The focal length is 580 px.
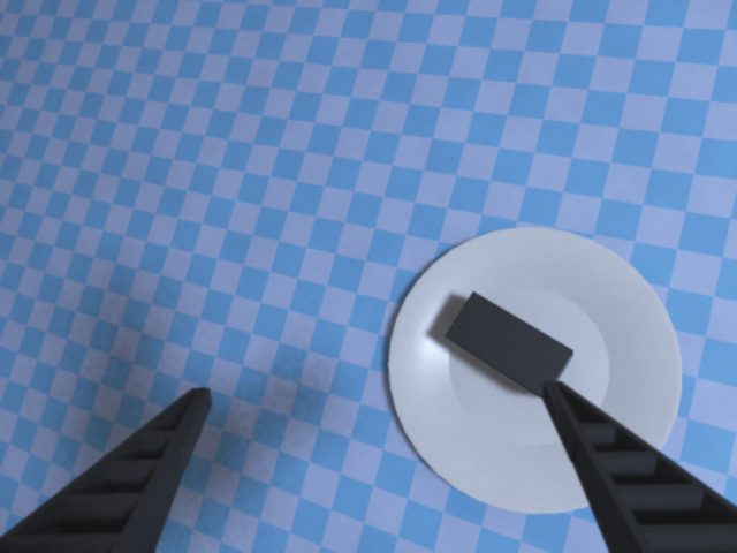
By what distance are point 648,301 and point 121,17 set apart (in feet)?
1.950

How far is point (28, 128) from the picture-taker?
647 millimetres

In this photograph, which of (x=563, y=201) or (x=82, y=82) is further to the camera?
(x=82, y=82)

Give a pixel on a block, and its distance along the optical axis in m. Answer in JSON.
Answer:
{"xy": [509, 343], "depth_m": 0.379}

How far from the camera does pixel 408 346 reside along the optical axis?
17.45 inches

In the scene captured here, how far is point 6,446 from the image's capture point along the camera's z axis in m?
0.570

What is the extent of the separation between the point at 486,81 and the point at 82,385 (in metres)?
0.459

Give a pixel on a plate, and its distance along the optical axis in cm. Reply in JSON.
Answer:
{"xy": [496, 414], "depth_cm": 42.4}

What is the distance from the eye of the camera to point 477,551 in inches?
16.32

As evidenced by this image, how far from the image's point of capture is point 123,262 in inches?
22.34

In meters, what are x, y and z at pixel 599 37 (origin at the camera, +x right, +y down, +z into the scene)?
(0.181, -0.187, 0.458)

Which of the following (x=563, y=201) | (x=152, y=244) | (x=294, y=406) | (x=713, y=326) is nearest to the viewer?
(x=713, y=326)

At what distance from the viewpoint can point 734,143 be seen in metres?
0.412

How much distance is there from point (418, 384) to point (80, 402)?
1.090ft

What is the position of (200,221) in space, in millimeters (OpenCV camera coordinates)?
(-157, -51, 547)

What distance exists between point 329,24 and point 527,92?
0.200 meters

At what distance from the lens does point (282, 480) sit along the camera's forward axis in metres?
0.472

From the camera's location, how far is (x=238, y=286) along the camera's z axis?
52.0 centimetres

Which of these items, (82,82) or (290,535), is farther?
(82,82)
